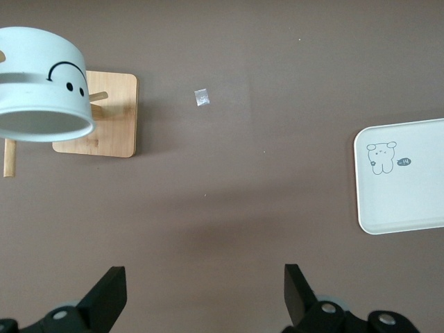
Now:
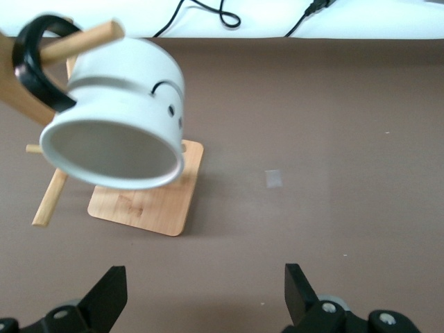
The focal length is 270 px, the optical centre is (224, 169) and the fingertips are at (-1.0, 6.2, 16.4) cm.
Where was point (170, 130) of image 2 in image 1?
[73, 102]
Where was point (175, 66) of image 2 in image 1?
[65, 42]
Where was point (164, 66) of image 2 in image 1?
[53, 50]
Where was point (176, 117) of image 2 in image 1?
[76, 89]
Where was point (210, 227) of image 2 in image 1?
[156, 145]
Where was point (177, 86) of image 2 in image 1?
[70, 62]
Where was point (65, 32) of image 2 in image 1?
out of view
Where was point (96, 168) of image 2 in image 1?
[36, 131]
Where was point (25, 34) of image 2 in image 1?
out of view
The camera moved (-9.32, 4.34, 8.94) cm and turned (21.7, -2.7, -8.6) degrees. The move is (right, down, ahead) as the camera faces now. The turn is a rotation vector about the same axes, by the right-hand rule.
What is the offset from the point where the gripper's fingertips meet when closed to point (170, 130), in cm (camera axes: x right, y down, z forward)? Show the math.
Match in image 1: (73, 102)
Lens distortion: small
Without the rotation = (73, 102) rotated by (-21.7, 2.7, 8.6) degrees = (98, 186)
Parallax in x = 98 - 170 = -72 px
Pixels from centre = 98 - 224 = -126 px
Depth = (focal length * move right - pixels from centre * move ahead) / parallax = (270 * (-9.32) - (-126) * 8.94) / (-72) = (-2516.4 - (-1126.44)) / (-72) = -1389.96 / (-72) = 19.3 cm
Right of the camera = (x - centre x) * depth / focal length = (170 - 224) * 19.3 / 270 = -3.9 cm
Down from the camera = (y - centre y) * depth / focal length = (130 - 169) * 19.3 / 270 = -2.8 cm
Offset = (right, down, depth) - fingertips = (-3.9, -2.8, 19.3) - (-1.0, 6.2, 16.4) = (-2.9, -9.0, 2.9) cm
Between the fingers? no
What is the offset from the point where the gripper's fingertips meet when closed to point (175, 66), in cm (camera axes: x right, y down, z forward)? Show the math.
Match in image 1: (65, 42)
Lens distortion: small
Without the rotation = (65, 42) rotated by (-21.7, 2.7, 8.6) degrees = (108, 136)
Parallax in y = 136 - 66 = 70 px
Pixels from centre = 136 - 169 = -33 px
Depth = (focal length * move down - pixels from centre * move ahead) / parallax = (270 * 4.34 - (-33) * 8.94) / 70 = (1171.8 - (-295.02)) / 70 = 1466.82 / 70 = 21.0 cm
Right of the camera = (x - centre x) * depth / focal length = (175 - 224) * 21.0 / 270 = -3.8 cm
Down from the camera = (y - centre y) * depth / focal length = (66 - 169) * 21.0 / 270 = -8.0 cm
Offset = (right, down, depth) - fingertips = (-3.8, -8.0, 21.0) - (-1.0, 6.2, 16.4) = (-2.8, -14.2, 4.6) cm
Between the fingers? no
